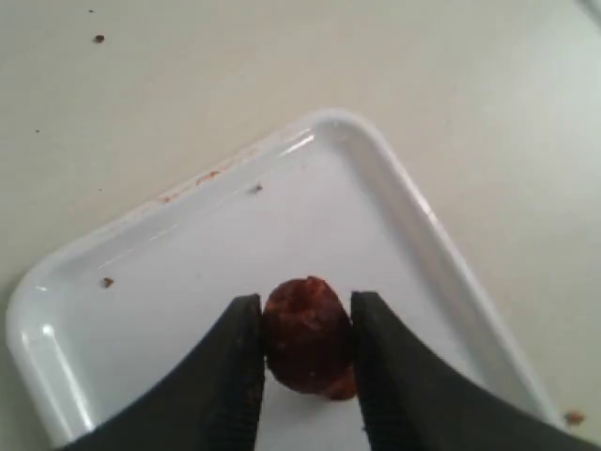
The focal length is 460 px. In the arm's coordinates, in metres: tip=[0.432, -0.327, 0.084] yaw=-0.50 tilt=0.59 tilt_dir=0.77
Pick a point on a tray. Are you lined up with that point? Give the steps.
Tray: at (317, 201)
Spot straight below the gripper: (304, 328)
Gap right in the image ~ 0.031 m
Gap up in the image ~ 0.058 m
Image right, in the arm's axes = (cos(yaw), sin(yaw)) = (cos(-0.50), sin(-0.50)) = (0.878, -0.479)
Image up, in the arm's axes = (-sin(yaw), cos(yaw)) = (0.479, 0.878)
Move = gap right * image right + gap up * image up = 0.031 * (0.878, -0.479) + 0.058 * (0.479, 0.878) = (0.055, 0.036) m
New position = tip + move = (0.432, -0.327) + (0.055, 0.036) = (0.487, -0.291) m
Distance to move = sqrt(0.055**2 + 0.036**2) = 0.066 m
Lined up (within 0.02 m)? 0.066 >= 0.02, so no
